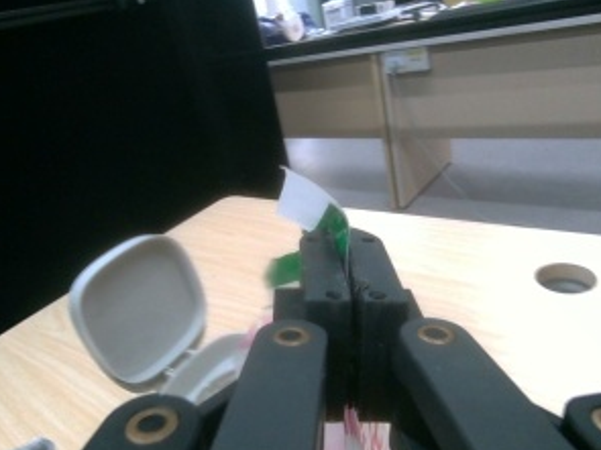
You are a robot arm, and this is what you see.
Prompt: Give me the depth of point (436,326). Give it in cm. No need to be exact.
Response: 7 centimetres

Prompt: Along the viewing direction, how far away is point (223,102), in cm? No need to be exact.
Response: 146 centimetres

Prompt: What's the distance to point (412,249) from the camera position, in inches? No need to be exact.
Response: 20 inches

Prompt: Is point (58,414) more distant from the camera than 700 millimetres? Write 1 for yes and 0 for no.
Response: 0

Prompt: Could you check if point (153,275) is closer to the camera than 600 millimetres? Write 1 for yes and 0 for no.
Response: 1

